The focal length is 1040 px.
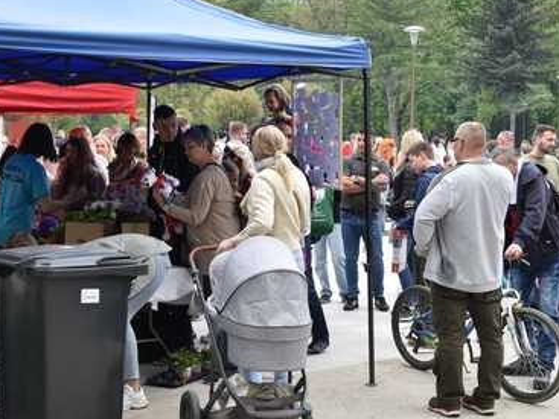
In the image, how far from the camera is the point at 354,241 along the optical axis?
1039 cm

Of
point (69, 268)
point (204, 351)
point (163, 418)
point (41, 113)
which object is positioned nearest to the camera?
point (69, 268)

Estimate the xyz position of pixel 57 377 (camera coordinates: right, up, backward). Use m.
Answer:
(-1.17, -0.88, -5.41)

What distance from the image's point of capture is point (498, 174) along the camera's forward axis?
6.67 metres

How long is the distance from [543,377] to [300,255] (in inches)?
75.6

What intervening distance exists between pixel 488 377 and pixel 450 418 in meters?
0.38

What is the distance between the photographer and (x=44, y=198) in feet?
26.9

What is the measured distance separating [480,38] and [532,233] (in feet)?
191

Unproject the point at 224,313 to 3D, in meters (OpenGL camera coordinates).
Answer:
(-0.30, -0.57, -5.71)

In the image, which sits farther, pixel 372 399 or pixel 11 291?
pixel 372 399

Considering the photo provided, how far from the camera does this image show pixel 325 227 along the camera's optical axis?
9.52 m

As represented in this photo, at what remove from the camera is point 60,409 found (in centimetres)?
546

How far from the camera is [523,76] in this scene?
63131mm

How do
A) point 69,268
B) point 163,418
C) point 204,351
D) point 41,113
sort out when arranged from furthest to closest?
point 41,113 > point 204,351 > point 163,418 > point 69,268

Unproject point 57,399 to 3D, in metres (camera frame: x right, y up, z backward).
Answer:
(-1.17, -1.01, -5.43)

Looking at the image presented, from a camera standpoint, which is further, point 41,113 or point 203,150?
point 41,113

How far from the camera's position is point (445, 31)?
213 feet

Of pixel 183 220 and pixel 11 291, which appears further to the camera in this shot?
pixel 183 220

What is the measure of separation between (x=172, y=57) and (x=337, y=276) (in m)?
4.97

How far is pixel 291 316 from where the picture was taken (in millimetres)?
5639

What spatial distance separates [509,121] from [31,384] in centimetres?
6760

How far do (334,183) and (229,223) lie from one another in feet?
7.99

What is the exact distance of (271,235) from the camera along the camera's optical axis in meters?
7.02
